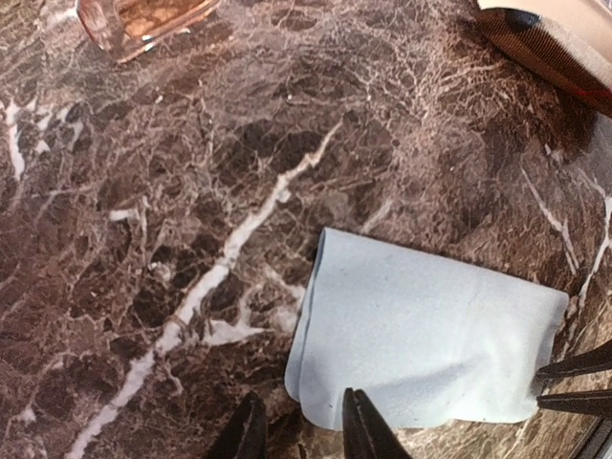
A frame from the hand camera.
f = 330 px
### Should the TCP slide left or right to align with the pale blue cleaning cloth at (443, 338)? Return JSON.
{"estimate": "right"}

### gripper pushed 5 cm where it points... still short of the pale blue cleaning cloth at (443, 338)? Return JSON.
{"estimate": false}

